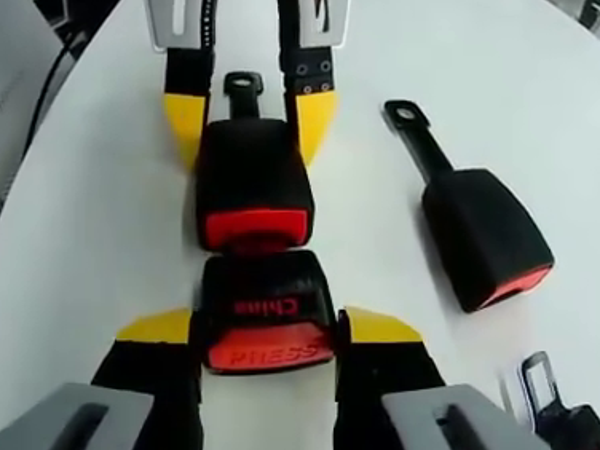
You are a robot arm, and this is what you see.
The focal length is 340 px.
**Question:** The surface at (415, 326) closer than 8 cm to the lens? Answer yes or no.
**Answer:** no

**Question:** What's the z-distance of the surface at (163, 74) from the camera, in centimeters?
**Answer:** ~24.0 cm

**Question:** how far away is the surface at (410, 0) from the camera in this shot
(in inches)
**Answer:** ~16.2 in

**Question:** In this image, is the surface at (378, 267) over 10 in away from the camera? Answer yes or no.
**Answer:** no

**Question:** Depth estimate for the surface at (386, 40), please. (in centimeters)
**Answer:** ~31.2 cm

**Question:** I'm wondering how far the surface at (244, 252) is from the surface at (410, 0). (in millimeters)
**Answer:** ~476 mm

